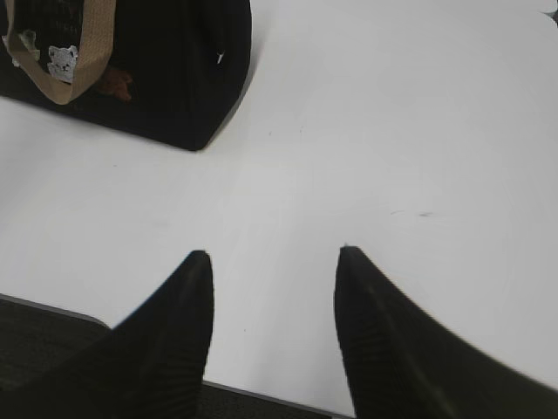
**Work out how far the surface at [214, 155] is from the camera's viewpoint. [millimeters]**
About 428 millimeters from the camera.

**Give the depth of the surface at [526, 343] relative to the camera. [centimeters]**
Somewhere near 33.0 centimeters.

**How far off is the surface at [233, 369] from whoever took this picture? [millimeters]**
It's 314 millimeters away.

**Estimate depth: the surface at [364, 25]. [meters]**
Close to 0.558 meters.

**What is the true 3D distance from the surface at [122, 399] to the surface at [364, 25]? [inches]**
Roughly 22.5 inches in a straight line.

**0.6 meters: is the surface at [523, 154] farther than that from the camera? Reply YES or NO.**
NO.

